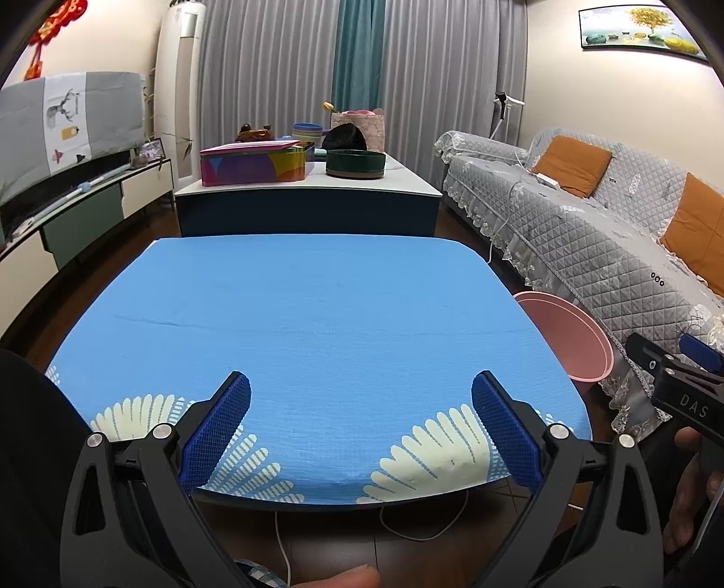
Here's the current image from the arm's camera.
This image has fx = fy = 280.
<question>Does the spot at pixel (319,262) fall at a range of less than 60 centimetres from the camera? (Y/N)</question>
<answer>Y.</answer>
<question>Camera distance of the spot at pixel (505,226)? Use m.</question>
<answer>1.090 metres.</answer>
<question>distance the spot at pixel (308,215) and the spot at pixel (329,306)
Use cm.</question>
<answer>25.9 centimetres.</answer>
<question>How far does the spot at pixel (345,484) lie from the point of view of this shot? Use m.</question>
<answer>0.184 metres.</answer>
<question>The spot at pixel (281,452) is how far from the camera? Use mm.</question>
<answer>196 millimetres.</answer>
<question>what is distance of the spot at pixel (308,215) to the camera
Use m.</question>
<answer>0.544 metres.</answer>
